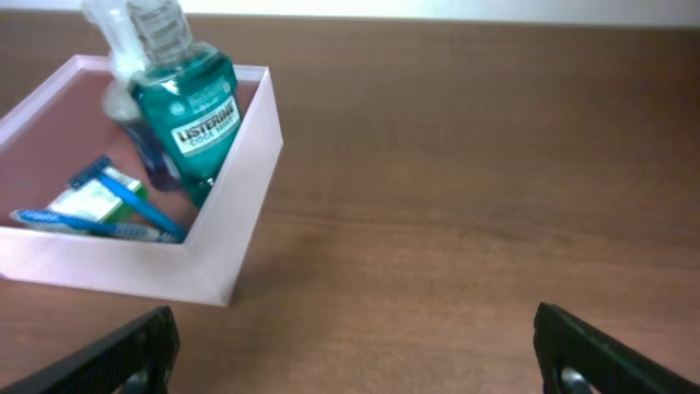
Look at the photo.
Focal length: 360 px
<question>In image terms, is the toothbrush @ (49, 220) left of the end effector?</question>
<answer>yes</answer>
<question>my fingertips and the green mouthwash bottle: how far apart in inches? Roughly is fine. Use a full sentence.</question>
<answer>Measured at the fingertips, my distance to the green mouthwash bottle is 9 inches.</answer>
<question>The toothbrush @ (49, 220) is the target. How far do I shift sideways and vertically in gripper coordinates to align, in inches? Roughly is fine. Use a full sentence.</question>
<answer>It's 10 inches to the left and 3 inches down in the gripper's frame.</answer>
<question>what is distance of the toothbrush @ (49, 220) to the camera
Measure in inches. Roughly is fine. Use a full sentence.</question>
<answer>The camera's distance to the toothbrush @ (49, 220) comes out to 11 inches.</answer>
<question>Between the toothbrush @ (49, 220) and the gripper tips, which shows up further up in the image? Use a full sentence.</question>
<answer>The toothbrush @ (49, 220) is further up in the image.</answer>
